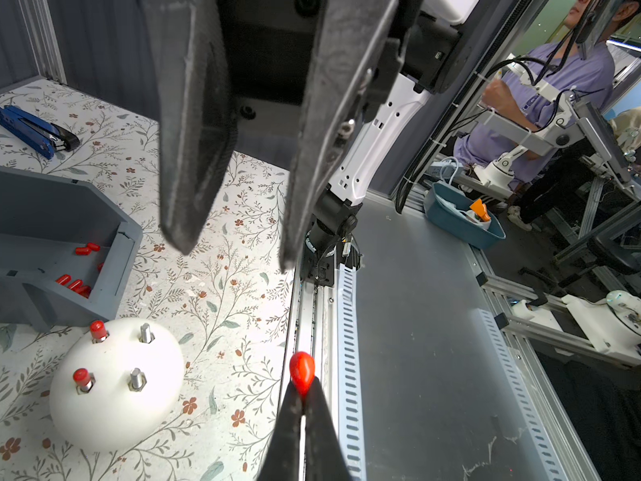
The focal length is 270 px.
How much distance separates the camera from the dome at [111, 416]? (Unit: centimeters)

about 22.1cm

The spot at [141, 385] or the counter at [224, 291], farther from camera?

the counter at [224, 291]

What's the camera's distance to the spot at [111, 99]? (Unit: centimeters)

about 71.1cm

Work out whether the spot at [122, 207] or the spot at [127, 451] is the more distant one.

the spot at [122, 207]

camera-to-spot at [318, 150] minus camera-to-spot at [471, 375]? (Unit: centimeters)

about -48.2cm

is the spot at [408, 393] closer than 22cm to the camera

no

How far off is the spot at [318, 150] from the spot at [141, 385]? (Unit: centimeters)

about 27.3cm

